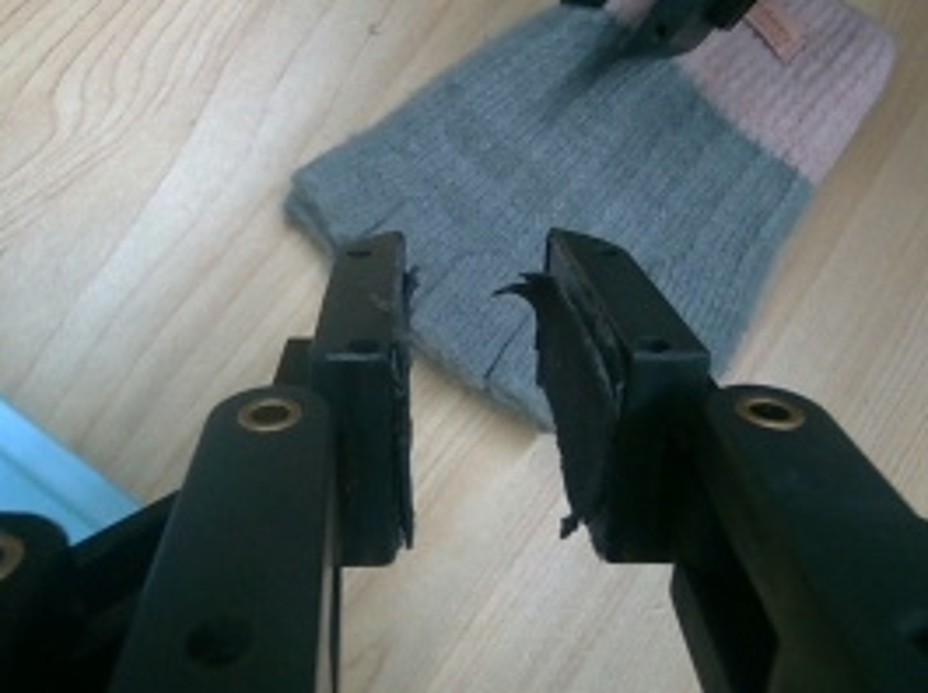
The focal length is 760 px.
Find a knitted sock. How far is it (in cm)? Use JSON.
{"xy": [663, 155], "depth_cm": 21.3}
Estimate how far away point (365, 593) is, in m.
0.18
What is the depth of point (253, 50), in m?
0.22
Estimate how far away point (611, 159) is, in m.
0.21
